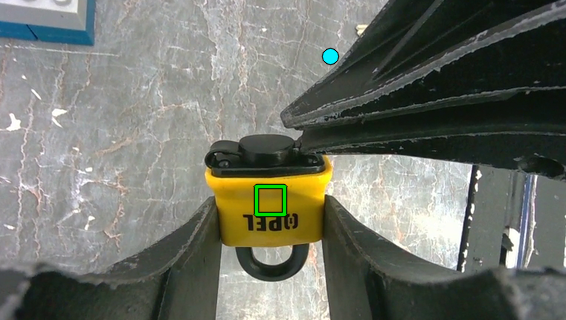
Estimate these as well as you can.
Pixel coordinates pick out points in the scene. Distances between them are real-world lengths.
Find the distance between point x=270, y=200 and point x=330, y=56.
approx. 19.0 cm

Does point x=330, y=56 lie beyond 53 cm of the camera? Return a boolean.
false

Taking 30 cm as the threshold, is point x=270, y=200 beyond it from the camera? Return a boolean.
false

